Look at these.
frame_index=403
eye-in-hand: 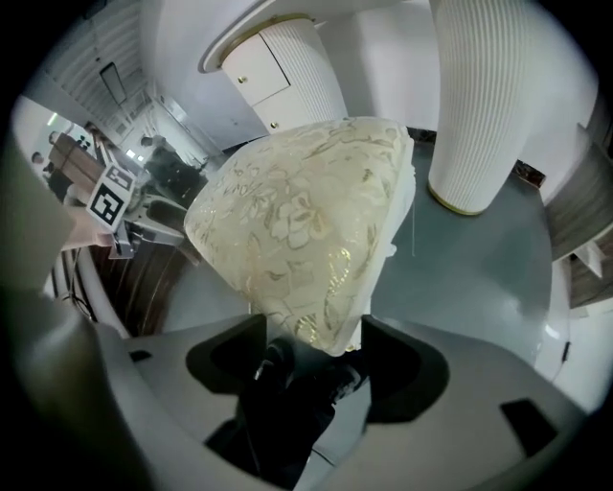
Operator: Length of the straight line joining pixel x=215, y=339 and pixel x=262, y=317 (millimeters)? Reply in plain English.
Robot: distance from pixel x=215, y=339 to pixel x=262, y=317 is roughly 33 mm
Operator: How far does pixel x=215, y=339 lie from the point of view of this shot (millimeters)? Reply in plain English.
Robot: The picture puts pixel x=215, y=339 at a depth of 51 mm.
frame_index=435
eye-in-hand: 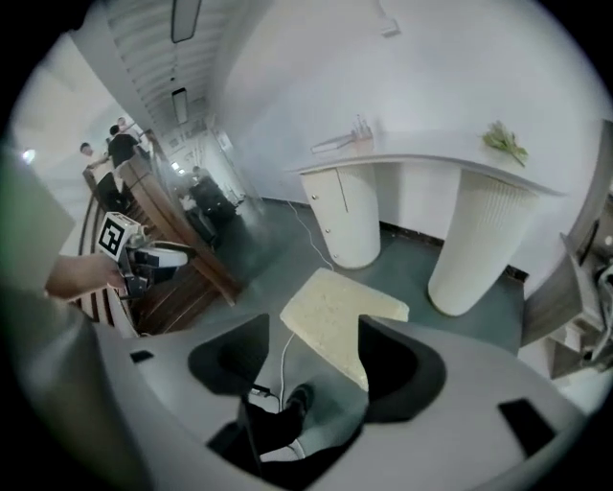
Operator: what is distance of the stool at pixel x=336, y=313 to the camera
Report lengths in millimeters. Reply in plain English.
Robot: The scene depth at the stool at pixel x=336, y=313 is 418 mm.
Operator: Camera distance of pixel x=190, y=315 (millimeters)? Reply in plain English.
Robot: Looking through the camera, pixel x=190, y=315 is about 1069 mm away.
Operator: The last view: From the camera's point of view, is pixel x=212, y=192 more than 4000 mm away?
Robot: nope
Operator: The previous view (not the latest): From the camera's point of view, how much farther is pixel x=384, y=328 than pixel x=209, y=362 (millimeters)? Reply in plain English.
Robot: The depth gap between pixel x=209, y=362 and the farther pixel x=384, y=328 is 25 mm.
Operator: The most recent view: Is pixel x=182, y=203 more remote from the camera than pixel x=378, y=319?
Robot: yep
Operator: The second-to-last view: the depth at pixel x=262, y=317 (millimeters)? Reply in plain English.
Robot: From where the picture was taken, pixel x=262, y=317 is about 81 mm away.
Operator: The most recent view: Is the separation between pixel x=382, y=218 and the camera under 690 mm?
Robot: nope
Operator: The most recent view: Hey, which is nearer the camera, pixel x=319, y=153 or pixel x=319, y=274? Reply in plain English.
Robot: Depth-wise, of pixel x=319, y=153 and pixel x=319, y=274, the nearer is pixel x=319, y=274.
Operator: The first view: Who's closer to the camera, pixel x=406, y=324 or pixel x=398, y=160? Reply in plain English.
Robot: Of pixel x=406, y=324 and pixel x=398, y=160, the shallower in depth is pixel x=406, y=324.
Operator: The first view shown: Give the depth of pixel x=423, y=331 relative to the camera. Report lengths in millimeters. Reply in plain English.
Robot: The estimated depth of pixel x=423, y=331 from the camera is 51 mm.
